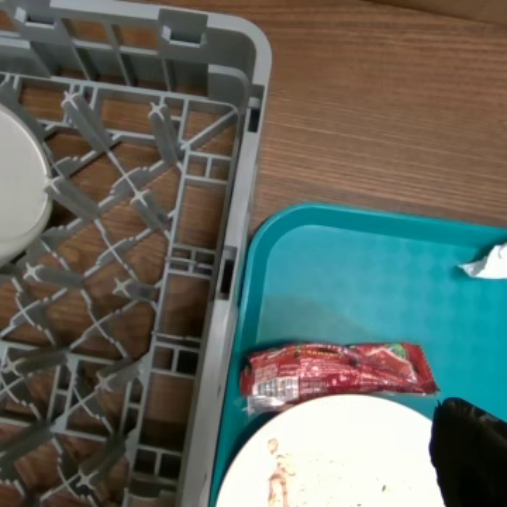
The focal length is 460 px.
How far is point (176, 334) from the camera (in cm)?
33.0
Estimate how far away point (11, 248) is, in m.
0.268
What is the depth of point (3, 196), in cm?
26.4
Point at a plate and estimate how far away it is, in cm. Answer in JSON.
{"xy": [337, 452], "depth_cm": 31.6}
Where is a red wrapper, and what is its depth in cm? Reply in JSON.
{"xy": [293, 373], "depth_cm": 31.5}
